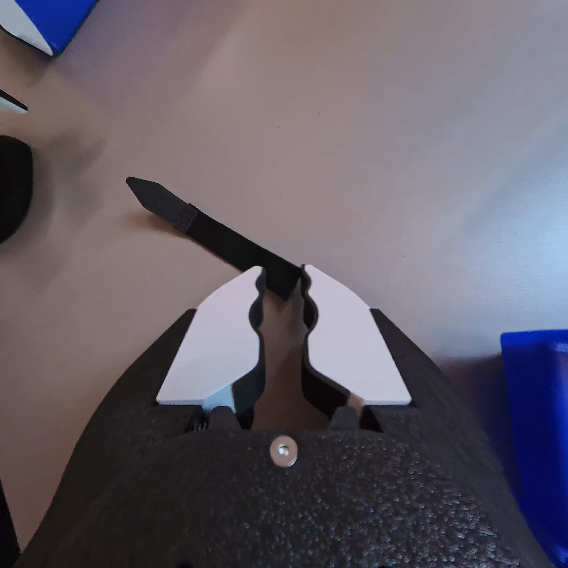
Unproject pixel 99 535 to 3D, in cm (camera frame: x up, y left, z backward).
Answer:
(-4.1, 3.0, -3.9)

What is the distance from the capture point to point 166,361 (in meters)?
0.073

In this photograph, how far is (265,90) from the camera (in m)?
0.188

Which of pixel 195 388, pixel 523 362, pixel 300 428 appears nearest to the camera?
pixel 195 388

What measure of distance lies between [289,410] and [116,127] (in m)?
0.298

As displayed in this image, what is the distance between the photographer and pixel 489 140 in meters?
0.135

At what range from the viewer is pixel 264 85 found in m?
0.189

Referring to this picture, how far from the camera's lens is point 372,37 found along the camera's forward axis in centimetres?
16.7

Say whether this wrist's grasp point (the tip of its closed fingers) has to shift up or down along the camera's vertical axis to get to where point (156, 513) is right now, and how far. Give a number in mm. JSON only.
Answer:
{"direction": "down", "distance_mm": 48}

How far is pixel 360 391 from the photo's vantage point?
6.5 centimetres

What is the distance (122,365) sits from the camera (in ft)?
0.614

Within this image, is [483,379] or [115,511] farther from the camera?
[483,379]

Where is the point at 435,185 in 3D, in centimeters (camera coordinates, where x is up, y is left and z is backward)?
(5.8, -8.9, -14.0)

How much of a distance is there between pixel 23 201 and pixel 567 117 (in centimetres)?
44.1

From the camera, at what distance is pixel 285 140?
0.175m

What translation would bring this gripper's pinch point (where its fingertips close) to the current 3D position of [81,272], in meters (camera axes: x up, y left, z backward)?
(0.002, 0.184, -0.072)

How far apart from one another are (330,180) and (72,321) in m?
0.246

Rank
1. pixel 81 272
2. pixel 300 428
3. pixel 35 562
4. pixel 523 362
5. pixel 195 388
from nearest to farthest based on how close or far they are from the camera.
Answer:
pixel 35 562 < pixel 195 388 < pixel 523 362 < pixel 300 428 < pixel 81 272

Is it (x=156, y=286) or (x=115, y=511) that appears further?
(x=156, y=286)

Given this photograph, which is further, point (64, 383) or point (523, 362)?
point (64, 383)

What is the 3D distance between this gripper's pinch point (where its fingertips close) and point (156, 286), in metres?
0.111

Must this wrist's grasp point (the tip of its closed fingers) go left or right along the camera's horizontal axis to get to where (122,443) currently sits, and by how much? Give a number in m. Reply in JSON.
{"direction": "left", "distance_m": 0.037}

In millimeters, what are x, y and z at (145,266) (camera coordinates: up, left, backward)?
(14, 113, -196)

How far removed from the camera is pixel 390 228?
0.473 ft

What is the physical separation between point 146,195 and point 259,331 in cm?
12.6

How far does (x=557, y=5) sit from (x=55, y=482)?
1.522ft

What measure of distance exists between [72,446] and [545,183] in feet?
1.181
